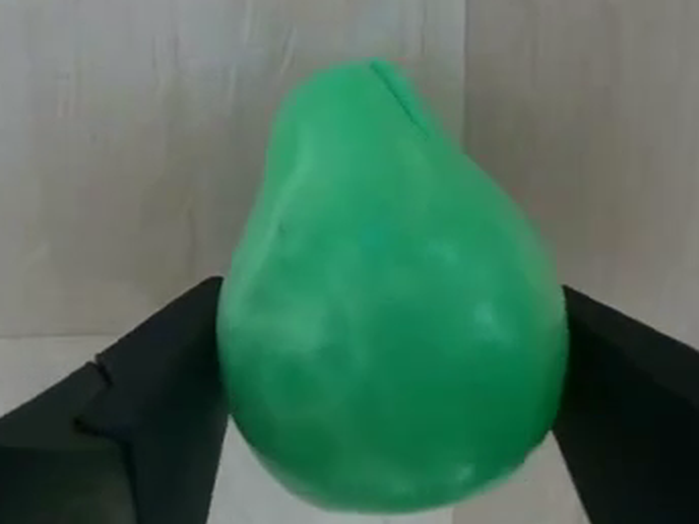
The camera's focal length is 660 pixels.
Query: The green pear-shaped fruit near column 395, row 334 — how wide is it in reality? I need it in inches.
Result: 1.7 in
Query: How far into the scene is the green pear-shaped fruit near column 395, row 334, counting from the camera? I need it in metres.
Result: 0.075 m
